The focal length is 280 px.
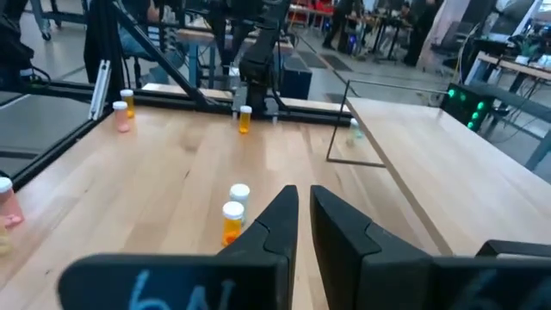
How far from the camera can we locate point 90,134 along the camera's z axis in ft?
1.881

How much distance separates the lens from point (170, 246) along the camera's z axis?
1.176 feet

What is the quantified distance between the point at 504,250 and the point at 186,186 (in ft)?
1.377

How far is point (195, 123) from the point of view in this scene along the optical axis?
0.689 m

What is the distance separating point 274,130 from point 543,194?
0.520 meters

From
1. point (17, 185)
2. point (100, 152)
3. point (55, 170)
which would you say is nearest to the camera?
point (17, 185)

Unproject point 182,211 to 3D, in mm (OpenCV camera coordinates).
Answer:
(-139, 88, 417)

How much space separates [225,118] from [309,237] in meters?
0.438

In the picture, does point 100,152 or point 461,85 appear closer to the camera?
point 100,152

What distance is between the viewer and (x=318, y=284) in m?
0.339

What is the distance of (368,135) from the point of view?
0.405 metres

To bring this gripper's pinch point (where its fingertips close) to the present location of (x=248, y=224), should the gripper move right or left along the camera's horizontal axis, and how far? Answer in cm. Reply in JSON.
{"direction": "left", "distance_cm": 5.0}

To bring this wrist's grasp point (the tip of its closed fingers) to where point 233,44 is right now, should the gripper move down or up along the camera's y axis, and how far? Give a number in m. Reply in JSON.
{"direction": "up", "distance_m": 0.239}

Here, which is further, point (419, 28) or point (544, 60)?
point (419, 28)

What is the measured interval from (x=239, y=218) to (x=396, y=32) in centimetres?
556.0

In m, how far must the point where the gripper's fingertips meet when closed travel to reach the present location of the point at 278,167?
0.453

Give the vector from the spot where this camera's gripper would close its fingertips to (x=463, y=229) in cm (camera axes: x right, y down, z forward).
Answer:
(15.4, 4.8, 12.9)

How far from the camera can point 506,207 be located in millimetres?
277

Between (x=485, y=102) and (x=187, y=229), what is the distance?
4132 mm

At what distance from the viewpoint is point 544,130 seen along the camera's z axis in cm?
331.0

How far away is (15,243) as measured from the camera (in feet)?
1.089

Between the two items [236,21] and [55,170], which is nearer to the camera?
[55,170]

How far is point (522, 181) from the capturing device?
0.328m

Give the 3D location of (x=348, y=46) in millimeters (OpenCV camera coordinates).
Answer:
(1413, -2046, 5292)

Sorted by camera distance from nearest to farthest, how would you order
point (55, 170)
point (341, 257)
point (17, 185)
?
point (341, 257), point (17, 185), point (55, 170)

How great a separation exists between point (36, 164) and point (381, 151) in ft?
1.808

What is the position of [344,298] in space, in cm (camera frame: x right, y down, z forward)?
(1.7, 3.6, 6.8)
